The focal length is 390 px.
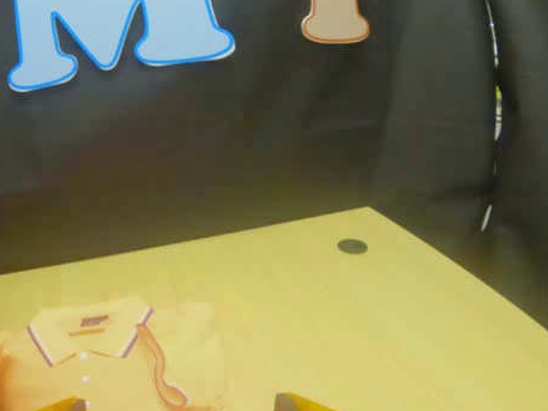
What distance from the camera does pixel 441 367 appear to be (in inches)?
15.26

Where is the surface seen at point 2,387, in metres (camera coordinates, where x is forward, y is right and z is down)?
(0.305, -0.294, 0.233)

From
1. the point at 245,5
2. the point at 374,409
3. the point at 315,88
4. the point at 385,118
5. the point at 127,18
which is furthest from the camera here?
the point at 385,118

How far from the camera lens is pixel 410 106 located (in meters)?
0.707

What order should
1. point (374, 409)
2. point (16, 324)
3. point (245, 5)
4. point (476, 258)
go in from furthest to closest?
point (476, 258), point (245, 5), point (16, 324), point (374, 409)

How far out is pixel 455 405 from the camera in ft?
1.082

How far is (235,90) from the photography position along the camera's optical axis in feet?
1.915

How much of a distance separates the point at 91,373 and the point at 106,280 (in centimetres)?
21.5

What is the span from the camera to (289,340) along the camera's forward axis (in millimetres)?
439

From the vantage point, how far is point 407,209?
0.798 m

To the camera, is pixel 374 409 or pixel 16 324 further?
pixel 16 324

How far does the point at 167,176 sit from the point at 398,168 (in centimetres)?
46.1

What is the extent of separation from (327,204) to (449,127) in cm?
32.3

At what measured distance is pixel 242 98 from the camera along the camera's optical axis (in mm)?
595

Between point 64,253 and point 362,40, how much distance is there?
68.5 cm

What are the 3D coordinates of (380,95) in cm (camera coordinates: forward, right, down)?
(69.6, 21.4, -23.9)

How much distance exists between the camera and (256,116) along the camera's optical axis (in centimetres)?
61.9

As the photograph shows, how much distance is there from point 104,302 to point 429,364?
43.9cm

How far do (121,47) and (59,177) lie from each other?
24.9cm

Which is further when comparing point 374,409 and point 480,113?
point 480,113

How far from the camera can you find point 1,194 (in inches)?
19.40

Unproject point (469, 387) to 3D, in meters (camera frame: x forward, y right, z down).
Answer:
(0.352, 0.240, 0.218)

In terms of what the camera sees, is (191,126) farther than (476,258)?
No
